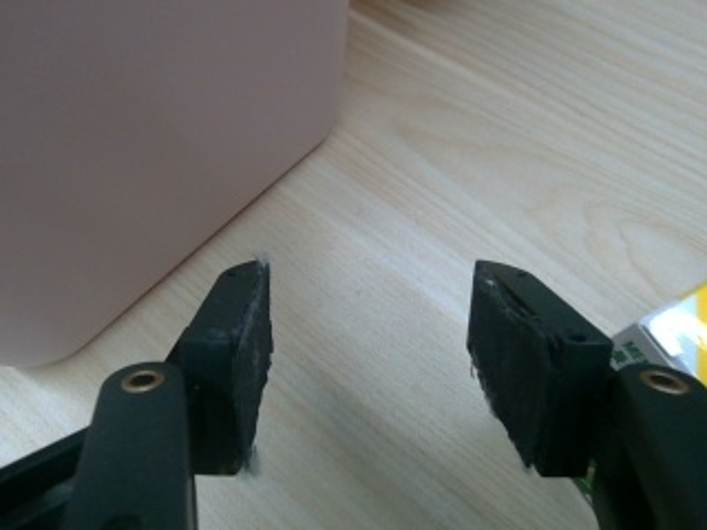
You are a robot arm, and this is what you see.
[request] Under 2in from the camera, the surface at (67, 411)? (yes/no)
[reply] No
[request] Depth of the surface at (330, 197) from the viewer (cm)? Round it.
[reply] It's 17cm away.
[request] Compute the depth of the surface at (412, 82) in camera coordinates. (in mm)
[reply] Maybe 204mm.
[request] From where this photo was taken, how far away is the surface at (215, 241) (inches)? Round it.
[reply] I'd say 6in.
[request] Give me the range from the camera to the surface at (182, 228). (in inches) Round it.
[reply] It's 6in away.
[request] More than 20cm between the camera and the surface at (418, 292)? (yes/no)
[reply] No
